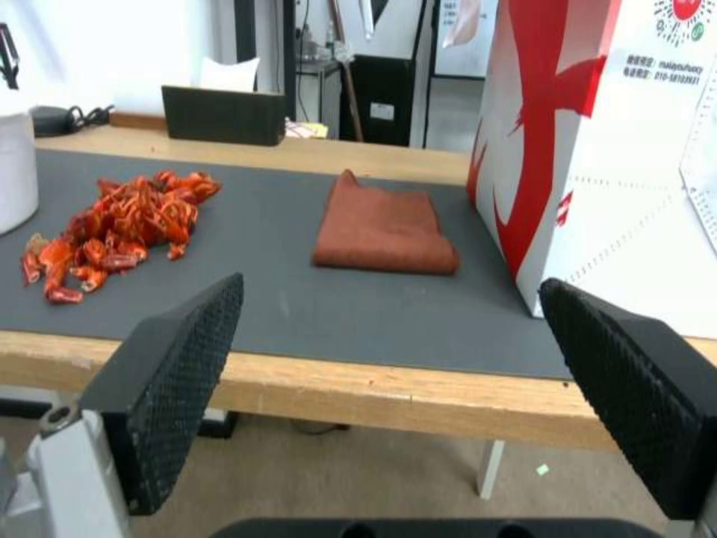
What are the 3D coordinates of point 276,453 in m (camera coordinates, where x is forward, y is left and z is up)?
(1.146, 0.261, -0.434)

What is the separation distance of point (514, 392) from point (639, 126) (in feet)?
0.60

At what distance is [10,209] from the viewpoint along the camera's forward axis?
1.237 feet

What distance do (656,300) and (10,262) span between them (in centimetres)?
60.0

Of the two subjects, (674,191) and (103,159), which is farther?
(103,159)

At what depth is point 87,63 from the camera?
837 mm

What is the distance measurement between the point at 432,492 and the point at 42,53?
1.32 meters

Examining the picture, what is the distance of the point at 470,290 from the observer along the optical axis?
14.10 inches

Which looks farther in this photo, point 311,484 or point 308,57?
point 308,57

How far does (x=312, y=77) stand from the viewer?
1.81 metres

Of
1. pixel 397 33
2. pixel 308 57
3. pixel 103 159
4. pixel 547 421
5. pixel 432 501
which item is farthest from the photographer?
pixel 397 33

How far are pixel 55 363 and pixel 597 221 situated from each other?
42.5 centimetres

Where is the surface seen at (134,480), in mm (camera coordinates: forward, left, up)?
(72, 45, -31)

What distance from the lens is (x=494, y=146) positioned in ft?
1.44

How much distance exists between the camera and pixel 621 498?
3.525 ft

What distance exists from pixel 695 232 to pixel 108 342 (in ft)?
1.57

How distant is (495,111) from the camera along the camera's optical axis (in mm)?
445

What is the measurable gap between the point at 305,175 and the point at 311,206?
125 mm

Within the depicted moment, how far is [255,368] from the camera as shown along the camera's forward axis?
0.26 m

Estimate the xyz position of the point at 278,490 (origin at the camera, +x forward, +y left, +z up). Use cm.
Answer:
(106.0, 23.7, -48.4)

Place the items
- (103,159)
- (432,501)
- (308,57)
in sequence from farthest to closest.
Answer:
1. (308,57)
2. (432,501)
3. (103,159)

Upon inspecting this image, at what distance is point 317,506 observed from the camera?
103.2 cm

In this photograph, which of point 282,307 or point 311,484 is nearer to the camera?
point 282,307
